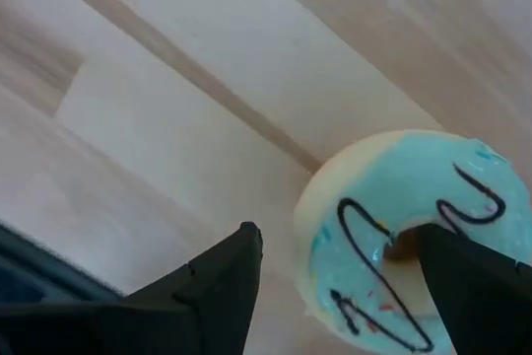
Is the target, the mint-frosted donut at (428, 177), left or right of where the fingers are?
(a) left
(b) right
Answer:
(b)
